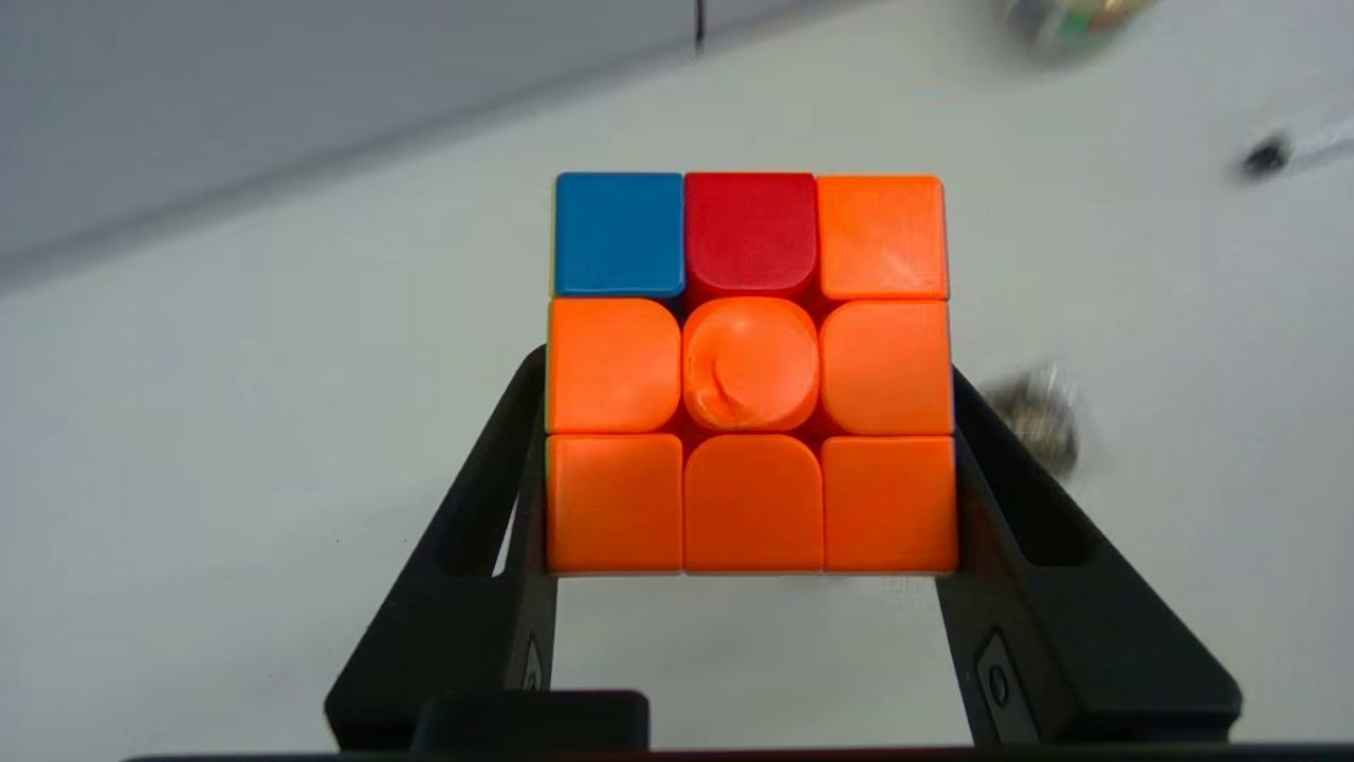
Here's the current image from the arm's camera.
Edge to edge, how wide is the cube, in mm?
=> 20 mm
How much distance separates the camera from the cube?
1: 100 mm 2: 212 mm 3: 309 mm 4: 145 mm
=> 1
